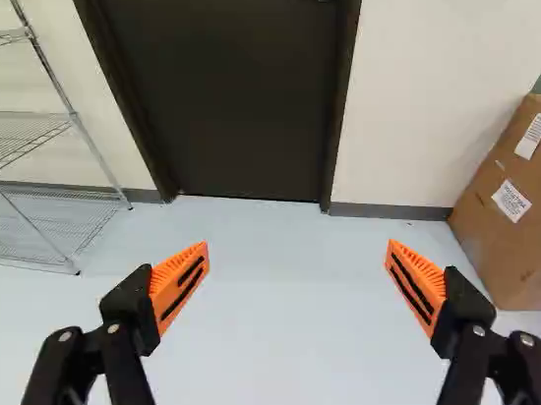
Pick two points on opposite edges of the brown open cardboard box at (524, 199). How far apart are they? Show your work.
True size ≈ 81.2 cm
Edge pixels: (524, 99), (524, 309)
Apparent size = 309 - 99 = 210 px
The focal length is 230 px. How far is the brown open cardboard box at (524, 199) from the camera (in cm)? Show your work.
Distance = focal length * true size / apparent size = 230 * 81.2 / 210 = 88.9 cm
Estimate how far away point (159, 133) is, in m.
1.185
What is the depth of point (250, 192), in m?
1.391
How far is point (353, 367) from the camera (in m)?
0.776
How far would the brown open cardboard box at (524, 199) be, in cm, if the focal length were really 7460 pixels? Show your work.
Distance = focal length * true size / apparent size = 7460 * 81.2 / 210 = 2884.5 cm
